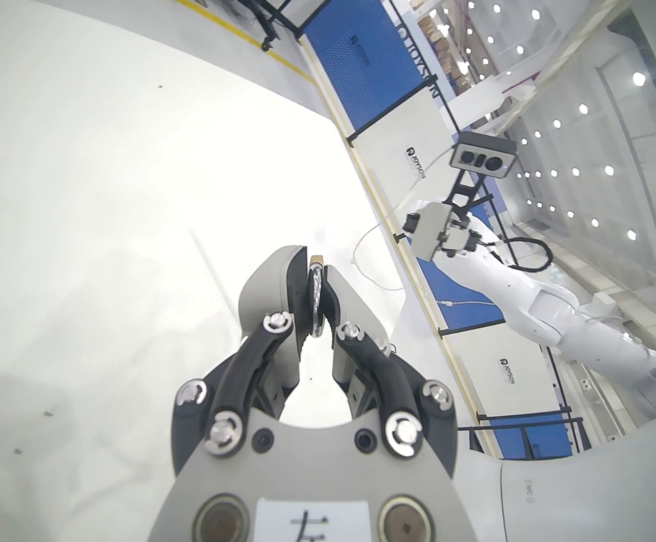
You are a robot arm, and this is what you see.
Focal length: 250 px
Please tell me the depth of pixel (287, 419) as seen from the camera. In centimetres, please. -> Approx. 27.8 centimetres.
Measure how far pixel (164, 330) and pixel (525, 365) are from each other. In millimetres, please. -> Approx. 4351 millimetres.
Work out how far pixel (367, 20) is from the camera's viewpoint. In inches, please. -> Approx. 101.9 inches.
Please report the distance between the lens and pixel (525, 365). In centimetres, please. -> Approx. 317.6 centimetres.
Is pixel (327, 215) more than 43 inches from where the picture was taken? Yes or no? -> No.
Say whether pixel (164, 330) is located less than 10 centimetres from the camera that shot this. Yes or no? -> No.
